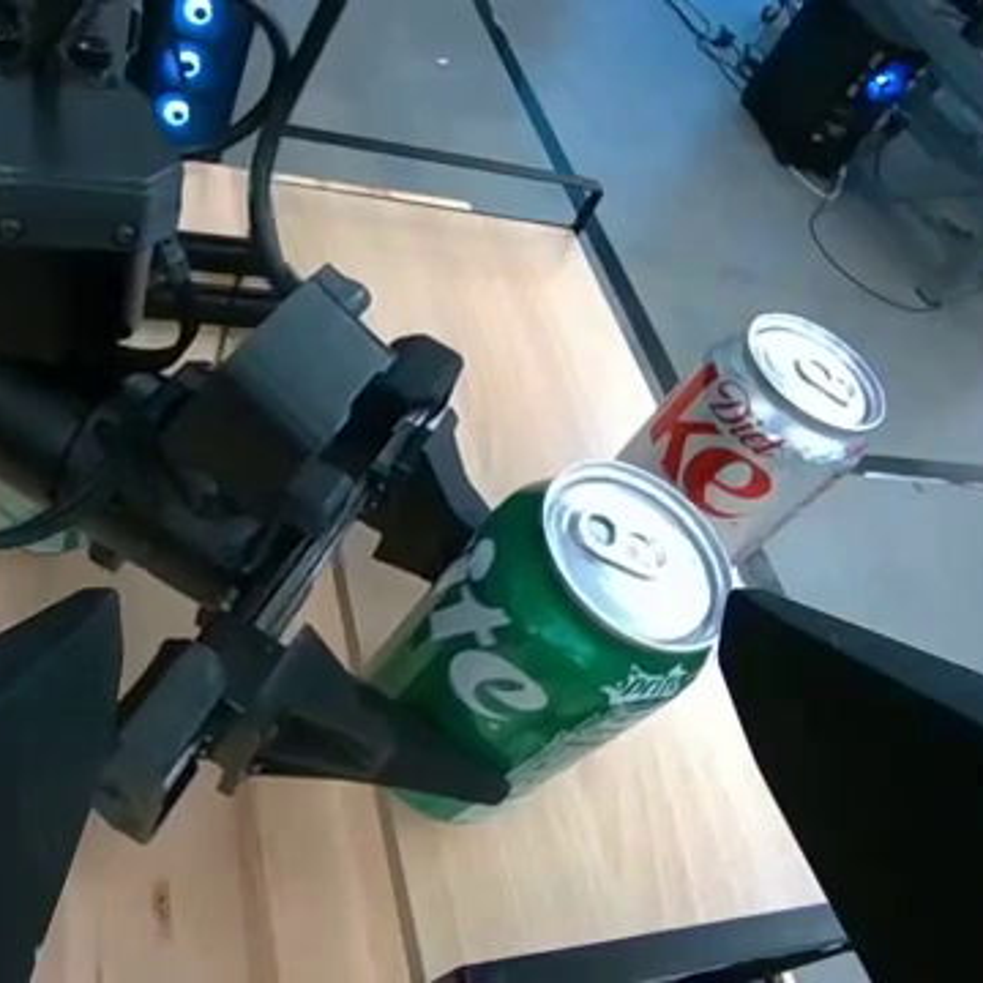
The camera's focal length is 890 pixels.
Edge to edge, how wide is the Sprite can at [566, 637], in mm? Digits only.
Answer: 59
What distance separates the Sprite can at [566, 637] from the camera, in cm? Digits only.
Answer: 20.6
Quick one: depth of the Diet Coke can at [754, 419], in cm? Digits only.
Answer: 30.0
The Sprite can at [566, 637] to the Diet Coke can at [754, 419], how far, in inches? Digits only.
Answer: 5.5
